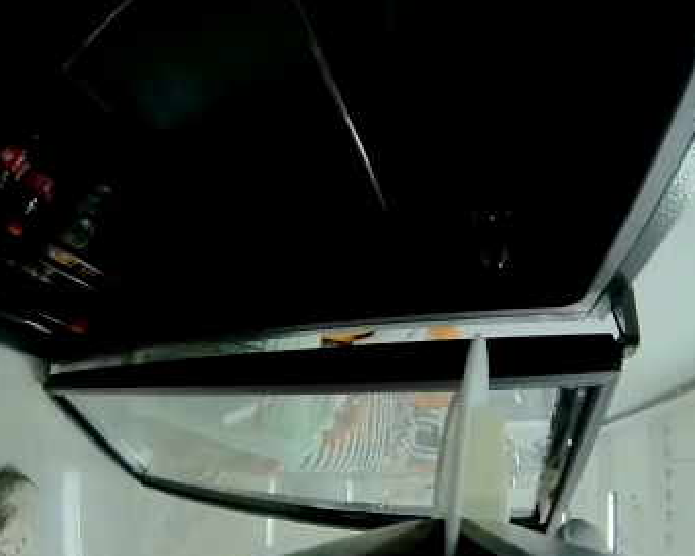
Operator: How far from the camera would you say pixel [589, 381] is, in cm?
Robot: It's about 17.6 centimetres away.
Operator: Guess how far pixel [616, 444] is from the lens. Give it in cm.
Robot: 251.1 centimetres.
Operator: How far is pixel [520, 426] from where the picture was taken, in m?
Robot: Estimated at 0.253 metres.
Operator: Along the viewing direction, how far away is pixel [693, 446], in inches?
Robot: Estimated at 47.6 inches.
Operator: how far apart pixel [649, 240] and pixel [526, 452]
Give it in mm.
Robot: Looks like 265 millimetres.
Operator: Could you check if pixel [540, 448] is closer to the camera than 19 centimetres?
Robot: Nope
